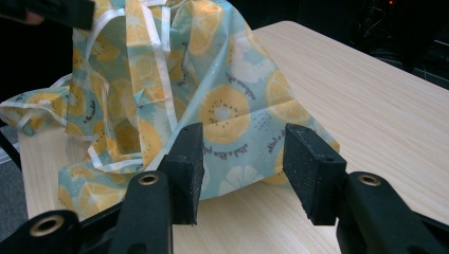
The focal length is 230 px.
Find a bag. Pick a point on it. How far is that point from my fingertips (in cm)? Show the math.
Where the fingertips would meet: pixel (242, 140), depth ≈ 11.2 cm
Bag: pixel (141, 103), depth ≈ 16.9 cm
Ahead = object depth - fingertip depth = 16.9 - 11.2 = 5.7 cm
Right of the fingertips ≈ -6.9 cm
Down from the fingertips ≈ -2.4 cm
Total distance = √(ahead² + right² + down²) = √(5.7² + (-6.9)² + (-2.4)²) = 9.3 cm
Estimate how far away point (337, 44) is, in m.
0.496
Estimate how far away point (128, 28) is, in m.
0.167
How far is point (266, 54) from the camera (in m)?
0.190
